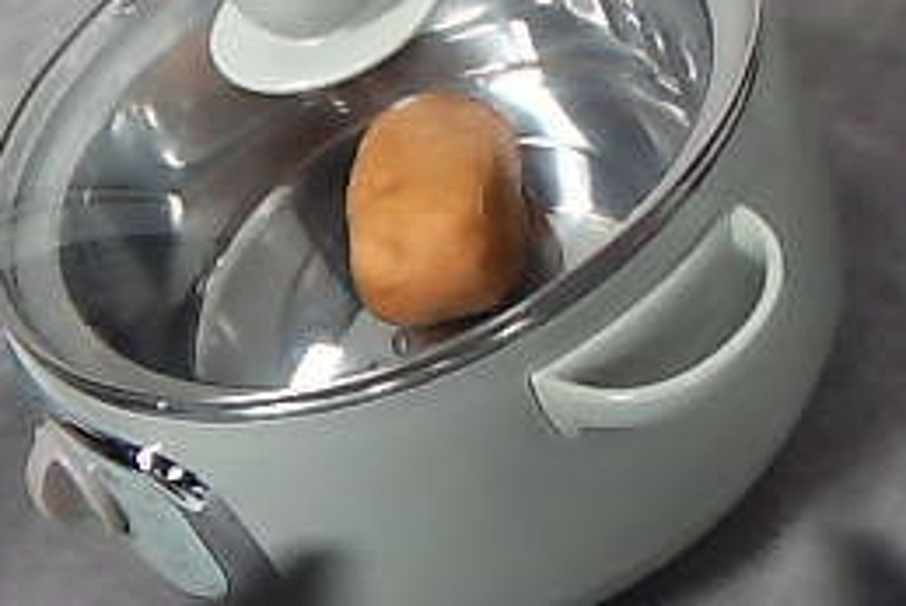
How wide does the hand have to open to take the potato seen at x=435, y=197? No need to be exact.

0.06 metres.

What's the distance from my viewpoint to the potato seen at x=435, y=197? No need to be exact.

0.48 metres.

